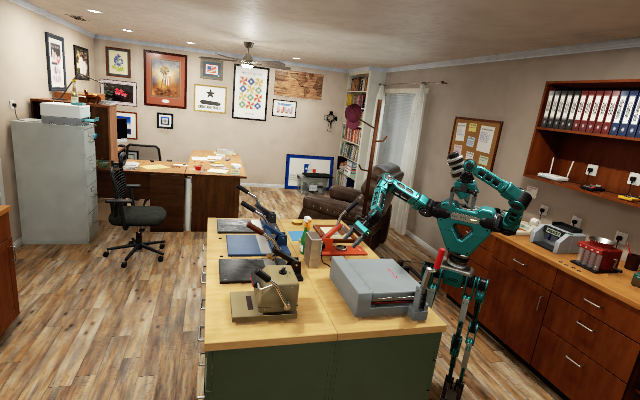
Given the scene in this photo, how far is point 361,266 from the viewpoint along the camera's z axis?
1.84m

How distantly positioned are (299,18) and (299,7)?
397 mm

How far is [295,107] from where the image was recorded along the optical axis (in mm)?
7273

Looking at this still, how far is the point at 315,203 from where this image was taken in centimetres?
440.1

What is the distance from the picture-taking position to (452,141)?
4.62 metres

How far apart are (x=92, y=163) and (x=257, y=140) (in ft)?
11.46

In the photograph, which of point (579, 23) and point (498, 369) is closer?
point (579, 23)

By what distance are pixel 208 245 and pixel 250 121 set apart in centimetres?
531.7

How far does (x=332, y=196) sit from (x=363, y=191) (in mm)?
952

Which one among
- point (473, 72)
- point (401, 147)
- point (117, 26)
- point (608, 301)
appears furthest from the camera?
point (401, 147)

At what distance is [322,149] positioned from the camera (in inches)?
301.82

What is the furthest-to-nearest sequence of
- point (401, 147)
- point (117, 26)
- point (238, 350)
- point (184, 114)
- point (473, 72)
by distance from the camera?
point (184, 114) > point (401, 147) > point (117, 26) > point (473, 72) > point (238, 350)

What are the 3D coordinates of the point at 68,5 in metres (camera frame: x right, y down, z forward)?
(-2.562, -1.981, 3.814)

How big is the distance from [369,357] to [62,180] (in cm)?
377.4

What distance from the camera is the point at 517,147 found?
3653mm

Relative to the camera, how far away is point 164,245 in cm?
418.6

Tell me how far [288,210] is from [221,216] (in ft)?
4.99

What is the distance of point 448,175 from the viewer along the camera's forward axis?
468.8 centimetres

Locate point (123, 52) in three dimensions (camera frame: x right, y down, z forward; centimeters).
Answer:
(-328.6, -246.6, 626.0)

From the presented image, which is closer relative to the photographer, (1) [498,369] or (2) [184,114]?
(1) [498,369]

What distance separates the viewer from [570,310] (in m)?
2.41

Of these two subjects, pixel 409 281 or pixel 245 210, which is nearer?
pixel 409 281

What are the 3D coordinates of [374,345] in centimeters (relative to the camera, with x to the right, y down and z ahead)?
(22.4, 59.9, 154.1)
